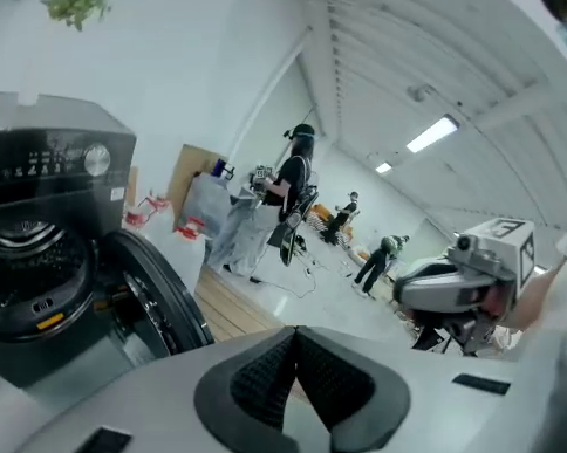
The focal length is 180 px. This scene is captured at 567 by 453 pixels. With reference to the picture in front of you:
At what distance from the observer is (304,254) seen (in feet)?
10.93

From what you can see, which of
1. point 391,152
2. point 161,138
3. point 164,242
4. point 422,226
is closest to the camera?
point 164,242

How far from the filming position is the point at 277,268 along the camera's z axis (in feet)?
7.88

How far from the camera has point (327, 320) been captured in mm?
1954

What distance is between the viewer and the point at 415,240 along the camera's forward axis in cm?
470.1

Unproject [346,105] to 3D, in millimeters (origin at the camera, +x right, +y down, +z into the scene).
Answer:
(1207, -2442, 3093)

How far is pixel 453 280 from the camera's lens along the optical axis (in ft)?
0.38

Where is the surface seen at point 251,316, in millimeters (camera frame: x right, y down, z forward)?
(-272, 733, 1327)

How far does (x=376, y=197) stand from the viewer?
5006 millimetres

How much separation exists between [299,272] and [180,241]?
6.664ft

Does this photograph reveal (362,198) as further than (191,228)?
Yes

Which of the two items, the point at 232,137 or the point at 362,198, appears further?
the point at 362,198

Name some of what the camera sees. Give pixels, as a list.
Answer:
- drum (21, 275)

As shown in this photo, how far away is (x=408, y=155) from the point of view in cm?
311.7

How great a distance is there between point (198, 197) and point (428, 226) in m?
6.10

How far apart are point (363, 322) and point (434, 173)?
10.371 ft

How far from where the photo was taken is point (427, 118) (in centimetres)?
183.5

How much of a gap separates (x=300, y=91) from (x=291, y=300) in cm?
299.8
